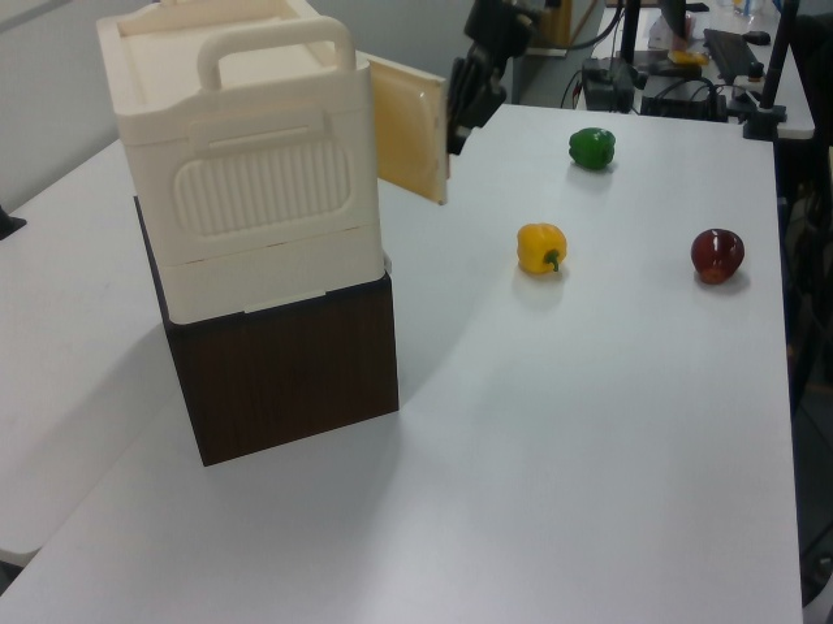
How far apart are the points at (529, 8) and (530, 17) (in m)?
0.010
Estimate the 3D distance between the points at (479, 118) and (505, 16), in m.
0.114
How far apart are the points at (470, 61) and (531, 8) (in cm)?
9.2
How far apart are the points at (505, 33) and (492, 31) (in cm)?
1.4
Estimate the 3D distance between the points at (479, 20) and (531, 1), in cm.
5.9
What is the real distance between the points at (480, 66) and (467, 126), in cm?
6.9
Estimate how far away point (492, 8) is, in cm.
85.6
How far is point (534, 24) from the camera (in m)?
0.872
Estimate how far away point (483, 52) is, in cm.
89.6
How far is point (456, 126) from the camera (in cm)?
93.1
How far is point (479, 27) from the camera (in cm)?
86.8
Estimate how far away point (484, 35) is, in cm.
86.7
